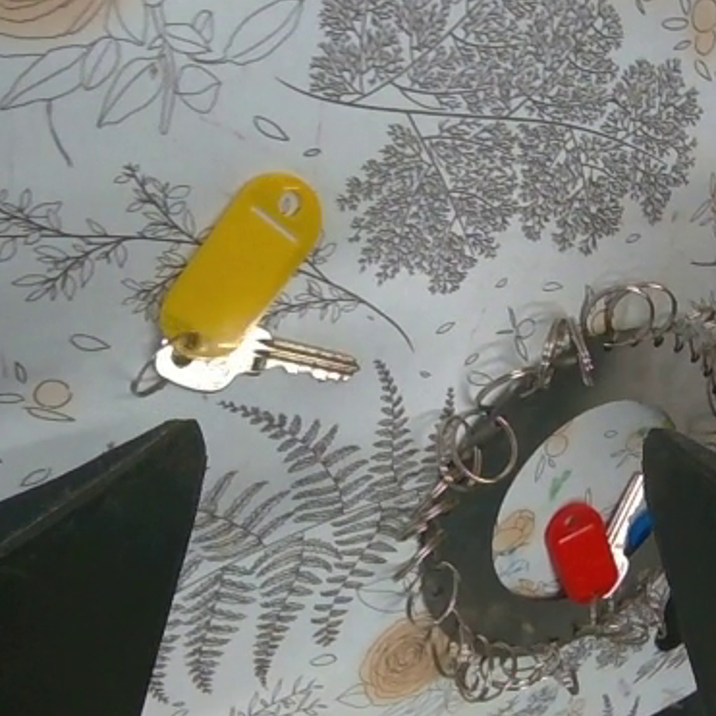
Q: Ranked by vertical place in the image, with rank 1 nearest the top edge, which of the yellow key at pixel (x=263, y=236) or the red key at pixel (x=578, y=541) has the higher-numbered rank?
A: the red key
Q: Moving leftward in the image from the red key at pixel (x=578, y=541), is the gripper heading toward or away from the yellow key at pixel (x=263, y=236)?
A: toward
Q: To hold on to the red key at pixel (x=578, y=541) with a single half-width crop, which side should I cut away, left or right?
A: left
